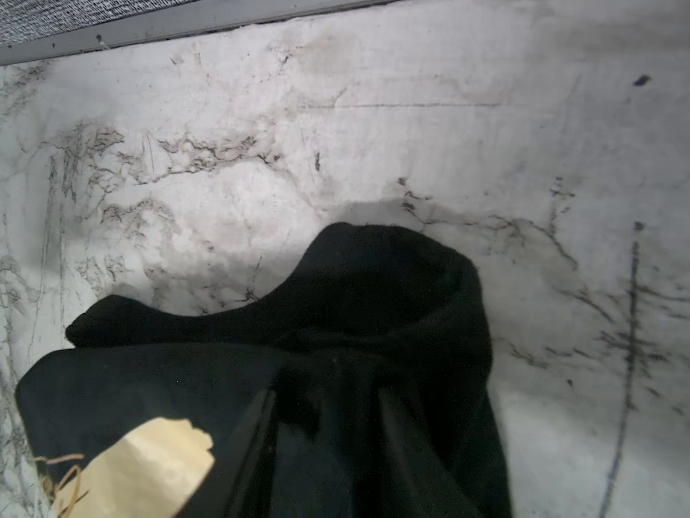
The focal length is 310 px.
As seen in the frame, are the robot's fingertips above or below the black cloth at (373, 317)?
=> below
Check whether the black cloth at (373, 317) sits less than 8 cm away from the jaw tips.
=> yes
